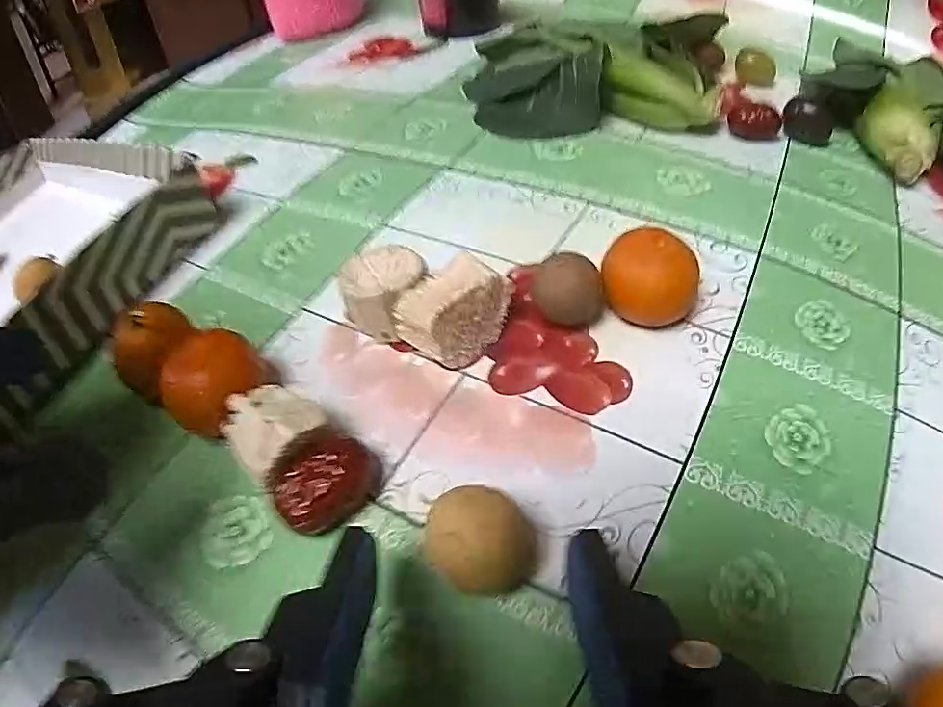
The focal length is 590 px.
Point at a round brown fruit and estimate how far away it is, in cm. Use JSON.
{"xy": [567, 282], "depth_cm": 16.6}
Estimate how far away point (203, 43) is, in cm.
127.8
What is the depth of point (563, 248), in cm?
20.3
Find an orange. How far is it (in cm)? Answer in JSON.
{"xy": [647, 265], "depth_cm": 16.3}
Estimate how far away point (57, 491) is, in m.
0.10
